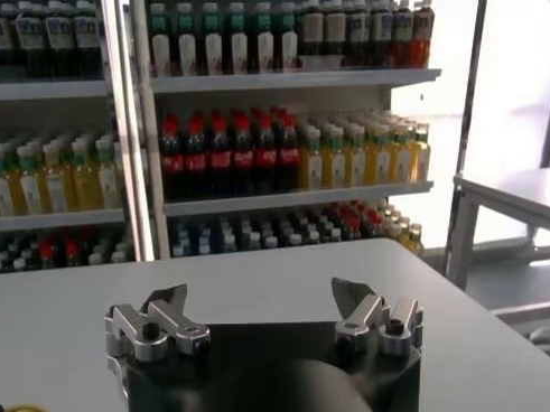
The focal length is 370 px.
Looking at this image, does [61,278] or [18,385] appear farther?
[61,278]

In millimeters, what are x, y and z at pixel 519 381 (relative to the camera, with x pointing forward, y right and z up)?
(348, 222, -160)

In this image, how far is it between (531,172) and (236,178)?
85.2cm

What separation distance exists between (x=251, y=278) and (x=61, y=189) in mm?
772

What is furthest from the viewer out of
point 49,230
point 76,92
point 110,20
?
point 49,230

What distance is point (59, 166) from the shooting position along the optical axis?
3.355 feet

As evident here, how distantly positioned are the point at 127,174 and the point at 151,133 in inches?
6.00

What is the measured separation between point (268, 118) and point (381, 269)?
71.0 cm

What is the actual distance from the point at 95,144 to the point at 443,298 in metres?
0.96

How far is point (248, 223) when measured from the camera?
1265 millimetres

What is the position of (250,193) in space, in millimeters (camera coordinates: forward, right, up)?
(1152, -79, 40)

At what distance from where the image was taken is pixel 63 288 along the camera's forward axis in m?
0.50

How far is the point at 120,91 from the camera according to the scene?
886mm

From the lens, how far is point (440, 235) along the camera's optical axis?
2.04 metres

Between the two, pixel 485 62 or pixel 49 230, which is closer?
pixel 49 230

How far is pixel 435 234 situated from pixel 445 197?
209 millimetres

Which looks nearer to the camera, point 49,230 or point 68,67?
point 68,67

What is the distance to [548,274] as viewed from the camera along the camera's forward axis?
2.17 meters

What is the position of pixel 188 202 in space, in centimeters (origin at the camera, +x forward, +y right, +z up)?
(109.5, -25.9, 1.2)

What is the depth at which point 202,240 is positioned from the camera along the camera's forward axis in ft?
3.95

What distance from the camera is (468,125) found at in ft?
3.68

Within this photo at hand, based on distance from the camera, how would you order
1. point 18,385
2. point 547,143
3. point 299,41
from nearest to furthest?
1. point 18,385
2. point 299,41
3. point 547,143

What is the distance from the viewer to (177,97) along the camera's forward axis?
1.32 m
